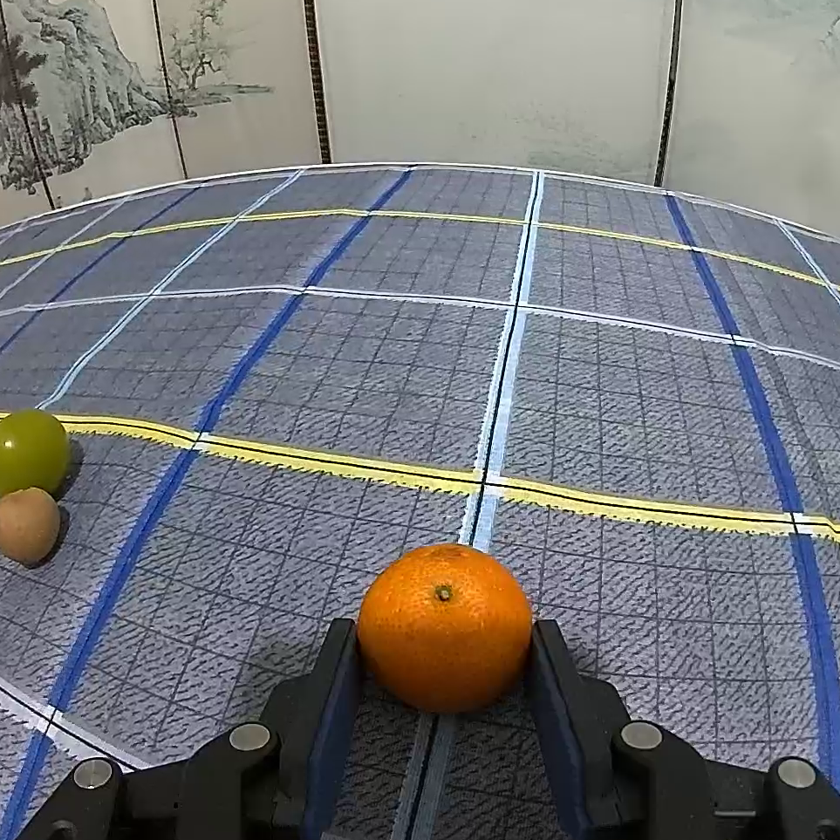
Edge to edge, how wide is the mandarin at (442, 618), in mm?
Just about 36 mm.
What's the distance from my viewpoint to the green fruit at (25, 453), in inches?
Close to 5.7 in.
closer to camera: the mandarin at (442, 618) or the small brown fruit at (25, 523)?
It's the mandarin.
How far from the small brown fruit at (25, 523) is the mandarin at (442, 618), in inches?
Best guess: 5.4 in.
